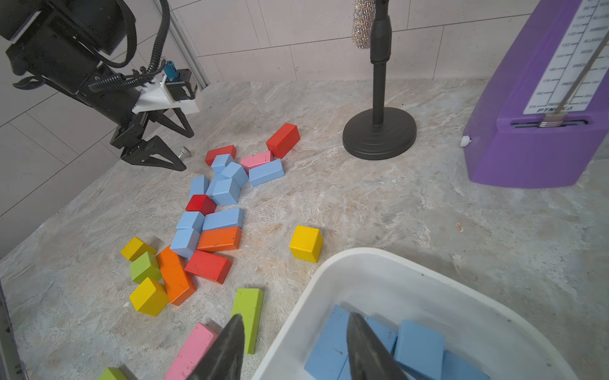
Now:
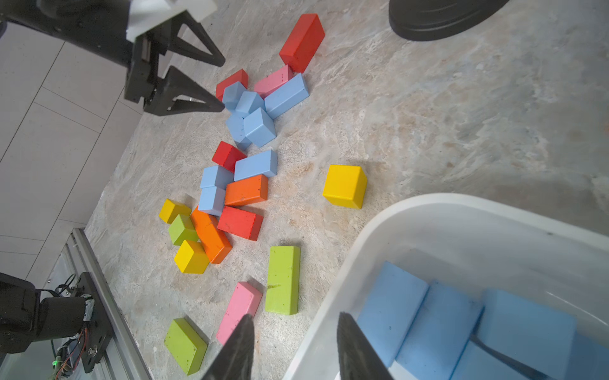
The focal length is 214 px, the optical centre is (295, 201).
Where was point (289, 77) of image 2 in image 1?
[271, 159]
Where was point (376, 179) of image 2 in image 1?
[329, 241]
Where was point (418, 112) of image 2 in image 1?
[359, 201]
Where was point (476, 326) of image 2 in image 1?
[393, 349]
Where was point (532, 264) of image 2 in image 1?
[421, 303]
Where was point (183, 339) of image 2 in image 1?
out of view
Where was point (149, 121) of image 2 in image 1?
[127, 165]
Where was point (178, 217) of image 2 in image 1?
[145, 254]
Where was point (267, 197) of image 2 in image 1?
[239, 246]
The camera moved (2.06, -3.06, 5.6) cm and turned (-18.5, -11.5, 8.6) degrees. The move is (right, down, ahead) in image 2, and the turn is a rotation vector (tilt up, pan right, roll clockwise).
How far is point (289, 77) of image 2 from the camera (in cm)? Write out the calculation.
In image 1: (271, 159)
Lens distortion: small, but non-square pixels can throw off triangulation
Depth ≈ 30.1 cm
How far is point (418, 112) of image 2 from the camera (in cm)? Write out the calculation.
In image 1: (359, 201)
Lens distortion: small, but non-square pixels can throw off triangulation
Depth ≈ 20.7 cm
